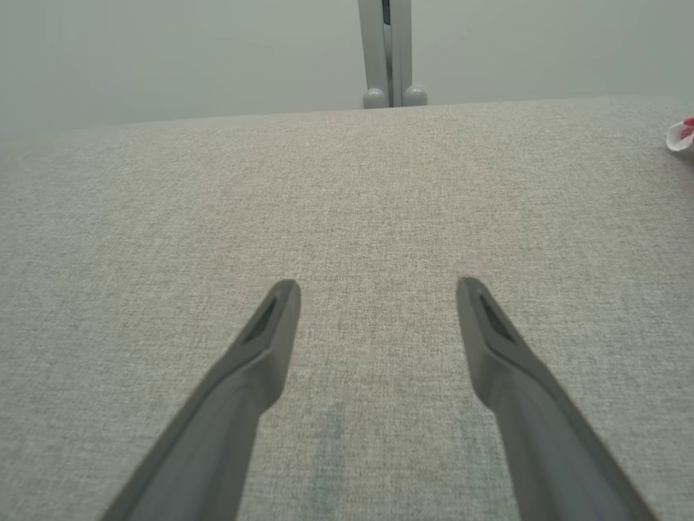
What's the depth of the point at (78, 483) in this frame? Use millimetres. 138 mm
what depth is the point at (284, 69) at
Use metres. 0.665 m
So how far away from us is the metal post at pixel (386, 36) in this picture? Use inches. 24.3 in
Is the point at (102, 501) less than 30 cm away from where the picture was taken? Yes
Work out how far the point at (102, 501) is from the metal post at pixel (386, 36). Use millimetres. 669 mm
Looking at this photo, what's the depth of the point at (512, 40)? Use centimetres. 58.5 cm
